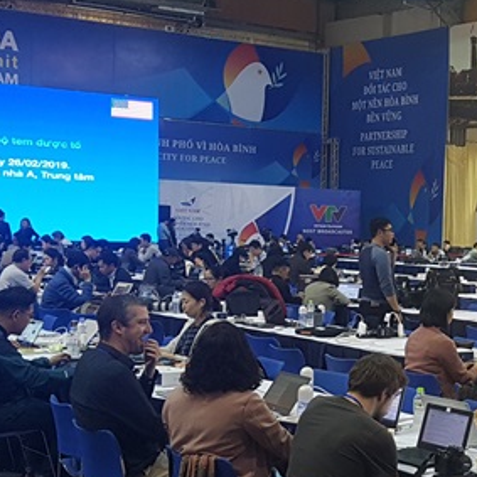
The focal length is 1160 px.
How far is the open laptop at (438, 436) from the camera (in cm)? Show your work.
Opposite edges: (398, 449), (465, 449)
Physical span ≈ 24.3 cm
Span in pixels = 465 - 398 = 67 px
Depth = focal length · physical span / span in pixels = 1160 · 24.3 / 67 = 420.7 cm
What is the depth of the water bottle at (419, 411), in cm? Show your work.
Opposite edges: (421, 386), (414, 428)
Physical span ≈ 19.3 cm
Span in pixels = √((421 - 414)² + (428 - 386)²) = 43 px
Depth = focal length · physical span / span in pixels = 1160 · 19.3 / 43 = 520.7 cm
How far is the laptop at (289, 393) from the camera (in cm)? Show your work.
Opposite edges: (297, 373), (273, 411)
Physical span ≈ 21.2 cm
Span in pixels = √((297 - 273)² + (411 - 373)²) = 45 px
Depth = focal length · physical span / span in pixels = 1160 · 21.2 / 45 = 546.5 cm
